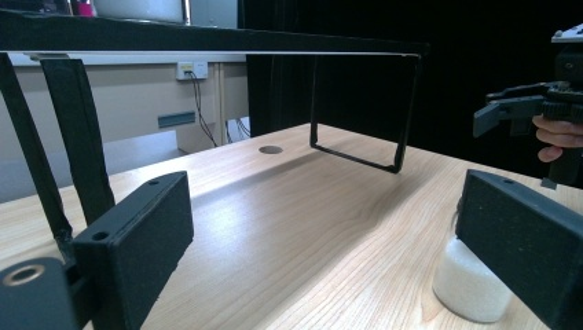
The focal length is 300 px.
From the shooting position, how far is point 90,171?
15.2cm

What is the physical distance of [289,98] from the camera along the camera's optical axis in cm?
169.4

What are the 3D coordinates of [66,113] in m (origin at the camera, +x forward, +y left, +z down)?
(0.140, 0.106, -0.025)

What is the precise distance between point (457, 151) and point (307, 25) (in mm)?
950

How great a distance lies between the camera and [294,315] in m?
0.26

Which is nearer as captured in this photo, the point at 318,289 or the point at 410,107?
the point at 318,289

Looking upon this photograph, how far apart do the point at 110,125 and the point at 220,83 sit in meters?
0.63

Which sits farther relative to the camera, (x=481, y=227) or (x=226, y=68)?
(x=226, y=68)

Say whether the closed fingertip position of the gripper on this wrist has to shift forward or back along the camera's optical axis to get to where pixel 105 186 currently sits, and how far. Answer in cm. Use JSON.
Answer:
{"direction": "forward", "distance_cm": 4.5}

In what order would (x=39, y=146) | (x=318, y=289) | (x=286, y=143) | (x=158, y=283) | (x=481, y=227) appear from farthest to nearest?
(x=286, y=143) → (x=318, y=289) → (x=39, y=146) → (x=481, y=227) → (x=158, y=283)

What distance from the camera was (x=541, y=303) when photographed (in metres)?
0.08

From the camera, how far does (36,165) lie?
232 mm

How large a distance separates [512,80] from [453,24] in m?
0.28

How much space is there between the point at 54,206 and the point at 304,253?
0.789 feet

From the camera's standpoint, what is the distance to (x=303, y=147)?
0.69 meters

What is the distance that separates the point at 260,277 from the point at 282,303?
0.04m

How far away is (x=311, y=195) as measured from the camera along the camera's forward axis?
1.538 feet

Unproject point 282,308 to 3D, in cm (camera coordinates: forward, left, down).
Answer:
(26.3, 0.8, 12.6)

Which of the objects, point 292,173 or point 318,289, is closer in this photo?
point 318,289

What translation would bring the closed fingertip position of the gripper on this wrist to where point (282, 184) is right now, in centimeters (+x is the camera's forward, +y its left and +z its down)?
(38.7, 2.5, 2.5)

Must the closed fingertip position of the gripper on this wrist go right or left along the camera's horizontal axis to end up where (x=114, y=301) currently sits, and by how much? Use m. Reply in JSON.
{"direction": "left", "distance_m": 0.045}

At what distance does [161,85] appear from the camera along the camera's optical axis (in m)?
1.53

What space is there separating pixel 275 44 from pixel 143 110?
1475 millimetres

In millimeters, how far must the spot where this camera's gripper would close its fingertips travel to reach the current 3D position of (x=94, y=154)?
117

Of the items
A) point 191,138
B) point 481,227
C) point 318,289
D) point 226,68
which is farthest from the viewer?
point 191,138

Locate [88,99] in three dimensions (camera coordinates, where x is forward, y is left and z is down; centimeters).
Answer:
(14.4, 9.9, -3.2)

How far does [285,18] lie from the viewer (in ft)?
4.85
